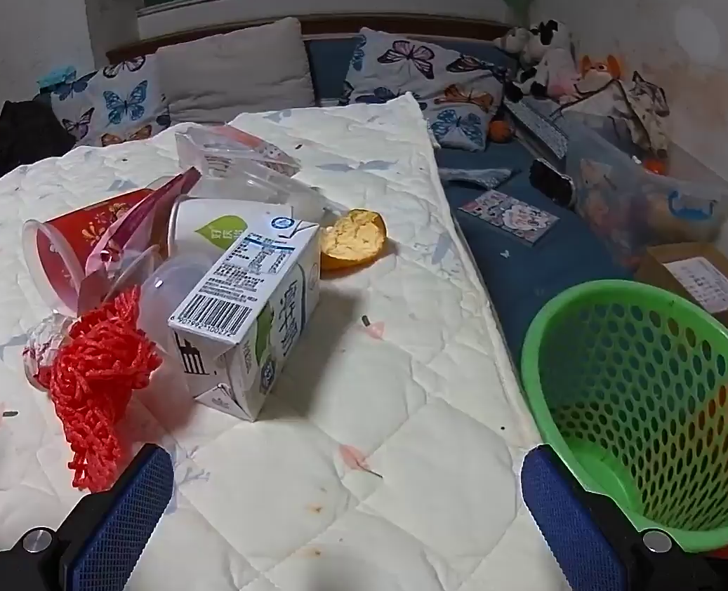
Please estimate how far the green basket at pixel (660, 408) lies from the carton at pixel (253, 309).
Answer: 0.448 meters
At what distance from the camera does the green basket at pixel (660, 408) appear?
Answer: 0.392 meters
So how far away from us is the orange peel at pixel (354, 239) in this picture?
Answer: 0.339 meters
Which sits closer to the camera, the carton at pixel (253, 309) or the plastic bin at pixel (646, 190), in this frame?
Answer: the carton
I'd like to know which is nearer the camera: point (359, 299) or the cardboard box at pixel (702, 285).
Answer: point (359, 299)
